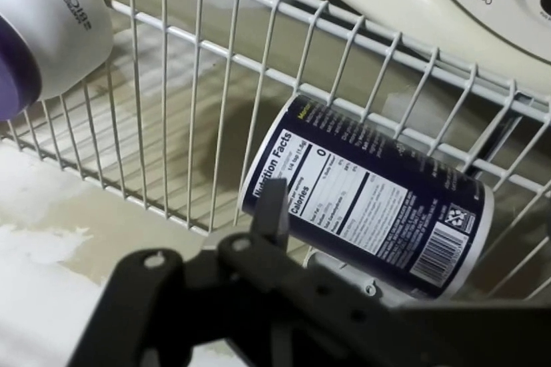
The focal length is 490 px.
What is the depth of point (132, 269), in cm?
10.4
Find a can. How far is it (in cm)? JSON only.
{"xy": [388, 208], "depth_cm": 27.3}
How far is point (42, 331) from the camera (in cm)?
44.0
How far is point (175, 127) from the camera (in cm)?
41.6
